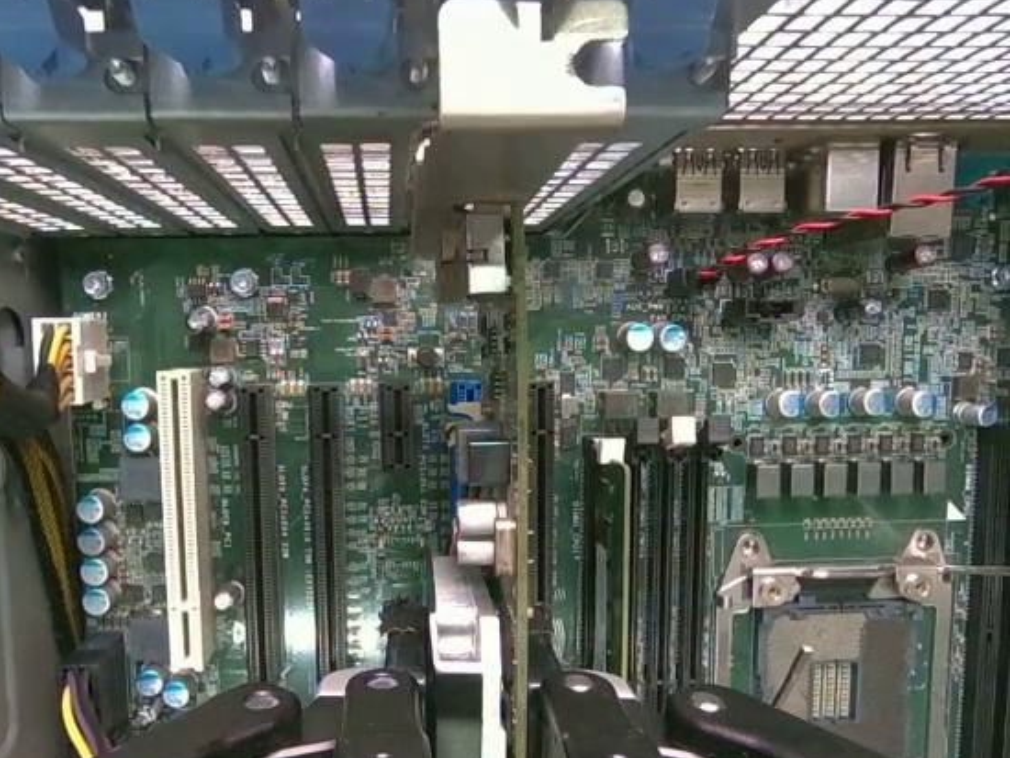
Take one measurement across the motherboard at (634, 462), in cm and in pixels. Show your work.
Physical size ≈ 27.6 cm
Edge pixels: (74, 426), (975, 484)
Size in pixels = √((975 - 74)² + (484 - 426)²) = 903 px
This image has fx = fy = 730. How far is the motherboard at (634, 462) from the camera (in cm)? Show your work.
Distance from the camera = focal length · physical size / size in pixels = 730 · 27.6 / 903 = 22.3 cm
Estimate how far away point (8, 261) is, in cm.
19.1
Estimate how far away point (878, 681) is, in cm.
22.5
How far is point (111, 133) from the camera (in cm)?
10.7
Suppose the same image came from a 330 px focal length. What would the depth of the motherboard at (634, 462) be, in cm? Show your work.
Distance from the camera = focal length · physical size / size in pixels = 330 · 27.6 / 903 = 10.1 cm
